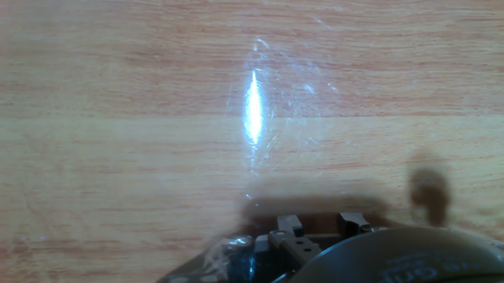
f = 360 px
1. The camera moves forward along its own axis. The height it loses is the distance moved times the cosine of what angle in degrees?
about 3°
